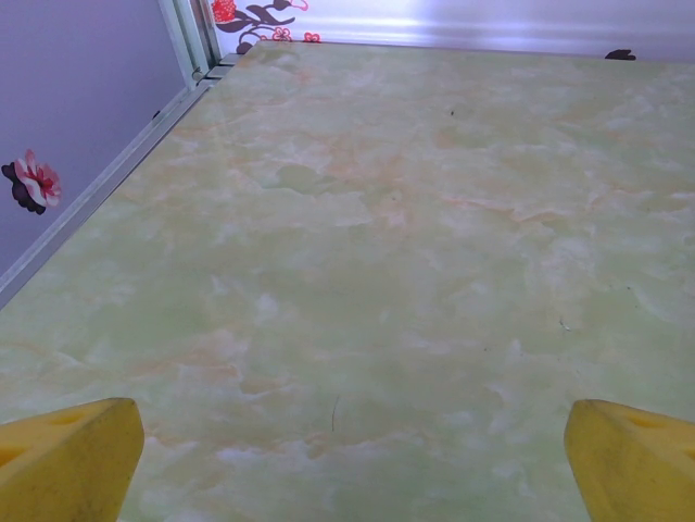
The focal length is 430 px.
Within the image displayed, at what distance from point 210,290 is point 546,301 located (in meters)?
0.17

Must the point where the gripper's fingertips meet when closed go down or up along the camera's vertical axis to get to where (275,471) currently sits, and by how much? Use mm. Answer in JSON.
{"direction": "down", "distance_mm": 48}

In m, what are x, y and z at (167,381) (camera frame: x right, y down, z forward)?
(-0.078, 0.052, 0.184)

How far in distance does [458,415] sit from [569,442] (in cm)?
7.7

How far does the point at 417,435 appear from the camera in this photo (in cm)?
16.4

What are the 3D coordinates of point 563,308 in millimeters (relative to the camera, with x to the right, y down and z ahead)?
(101, 22, 199)

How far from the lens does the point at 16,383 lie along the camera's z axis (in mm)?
187

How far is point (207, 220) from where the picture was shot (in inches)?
10.02

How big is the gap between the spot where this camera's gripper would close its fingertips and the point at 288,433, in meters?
0.08

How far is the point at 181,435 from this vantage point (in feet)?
0.55

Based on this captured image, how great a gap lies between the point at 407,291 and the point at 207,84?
1.038ft

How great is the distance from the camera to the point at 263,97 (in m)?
0.36

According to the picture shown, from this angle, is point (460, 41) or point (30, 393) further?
point (460, 41)

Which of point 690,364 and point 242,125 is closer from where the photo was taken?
point 690,364

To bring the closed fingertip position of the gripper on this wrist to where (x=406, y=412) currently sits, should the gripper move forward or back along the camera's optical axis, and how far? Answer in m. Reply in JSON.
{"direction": "forward", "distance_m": 0.074}

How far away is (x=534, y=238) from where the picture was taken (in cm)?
23.0

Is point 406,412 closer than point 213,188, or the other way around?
point 406,412

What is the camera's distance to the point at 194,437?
0.548 feet

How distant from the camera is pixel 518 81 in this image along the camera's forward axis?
1.153 feet

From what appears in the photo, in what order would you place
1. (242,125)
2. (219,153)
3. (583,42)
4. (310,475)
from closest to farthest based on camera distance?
(310,475)
(219,153)
(242,125)
(583,42)

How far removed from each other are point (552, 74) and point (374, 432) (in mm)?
335

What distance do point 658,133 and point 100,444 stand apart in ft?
1.17

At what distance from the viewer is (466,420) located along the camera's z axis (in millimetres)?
166

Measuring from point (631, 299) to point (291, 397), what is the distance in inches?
6.44

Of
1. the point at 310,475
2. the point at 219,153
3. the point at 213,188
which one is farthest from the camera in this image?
the point at 219,153

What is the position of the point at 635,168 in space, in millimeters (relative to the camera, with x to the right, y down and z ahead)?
(182, -58, 266)

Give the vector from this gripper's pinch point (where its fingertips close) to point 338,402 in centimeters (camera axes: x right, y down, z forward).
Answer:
(-0.5, 2.8, 7.9)
